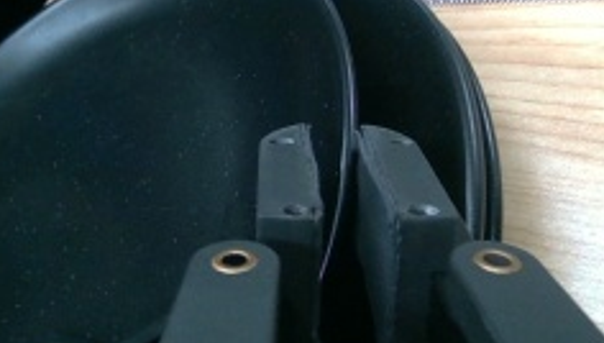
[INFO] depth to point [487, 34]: 167mm
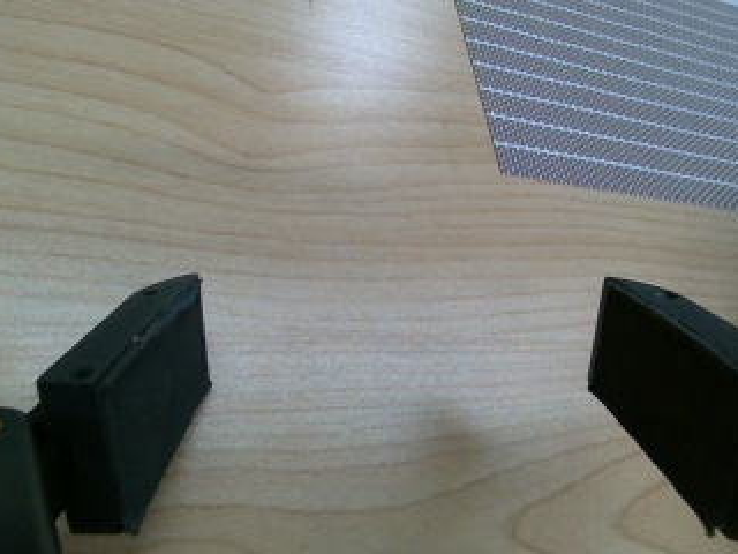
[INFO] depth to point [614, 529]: 115mm
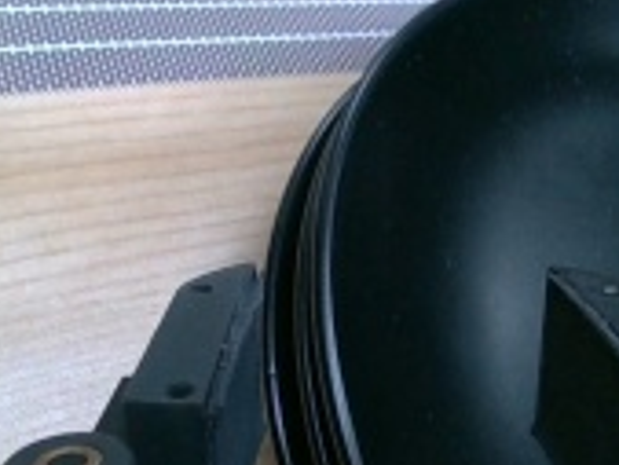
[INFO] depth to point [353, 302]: 134mm
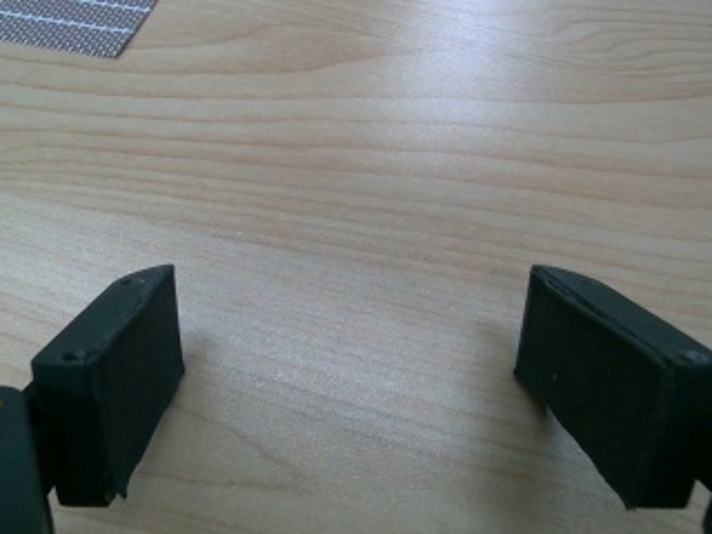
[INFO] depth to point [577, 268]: 122mm
